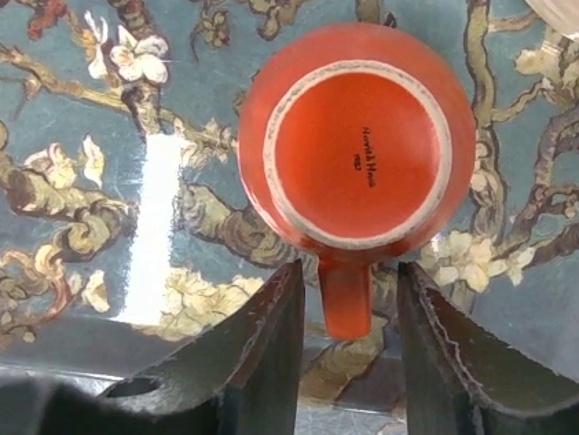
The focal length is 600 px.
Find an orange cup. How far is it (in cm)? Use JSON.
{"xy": [356, 136], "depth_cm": 12.0}
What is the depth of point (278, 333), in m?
0.10
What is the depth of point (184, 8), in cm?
16.8
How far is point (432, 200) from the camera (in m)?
0.12
